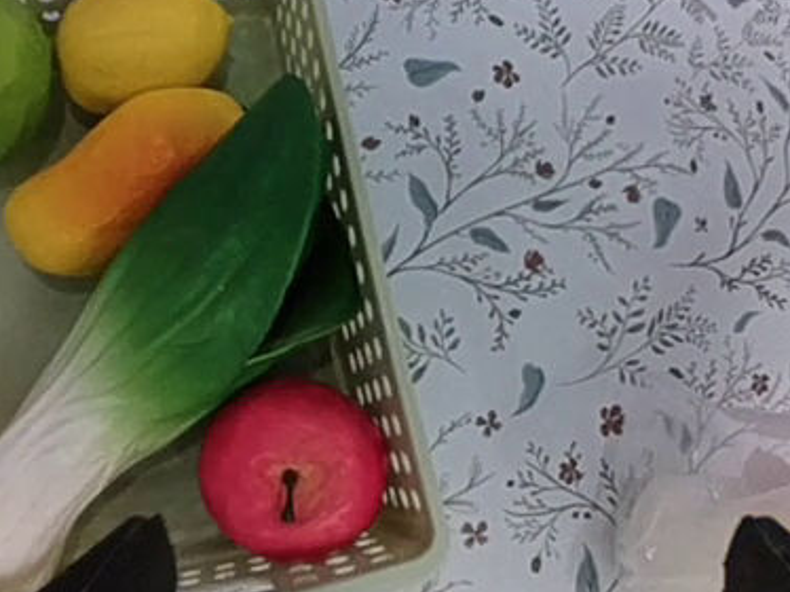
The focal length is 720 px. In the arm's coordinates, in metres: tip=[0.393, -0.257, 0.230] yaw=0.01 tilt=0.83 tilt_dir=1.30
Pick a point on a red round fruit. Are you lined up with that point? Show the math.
Red round fruit: at (292, 455)
Where the gripper would land if lowered vertically: (316, 491)
Gap right in the picture ~ -0.009 m
Gap up in the picture ~ 0.013 m
Picture right, in the arm's axes = (cos(yaw), sin(yaw)) = (cos(0.01), sin(0.01)) = (1.000, 0.010)
Picture up, in the arm's axes = (-sin(yaw), cos(yaw)) = (-0.010, 1.000)
Move = gap right * picture right + gap up * picture up = -0.009 * (1.000, 0.010) + 0.013 * (-0.010, 1.000) = (-0.009, 0.013) m
New position = tip + move = (0.393, -0.257) + (-0.009, 0.013) = (0.384, -0.244) m
Length of the move = sqrt((-0.009)**2 + 0.013**2) = 0.016 m
Lined up (within 0.02 m)? 0.016 < 0.02, so yes
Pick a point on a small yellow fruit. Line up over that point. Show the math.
Small yellow fruit: at (142, 32)
Where the gripper would land if lowered vertically: (316, 491)
Gap right in the picture ~ -0.086 m
Gap up in the picture ~ 0.183 m
Picture right, in the arm's axes = (cos(yaw), sin(yaw)) = (cos(0.01), sin(0.01)) = (1.000, 0.010)
Picture up, in the arm's axes = (-sin(yaw), cos(yaw)) = (-0.010, 1.000)
Move = gap right * picture right + gap up * picture up = -0.086 * (1.000, 0.010) + 0.183 * (-0.010, 1.000) = (-0.088, 0.182) m
New position = tip + move = (0.393, -0.257) + (-0.088, 0.182) = (0.305, -0.075) m
Length of the move = sqrt((-0.088)**2 + 0.182**2) = 0.202 m
Lined up before the move (within 0.02 m)? 0.202 >= 0.02, so no
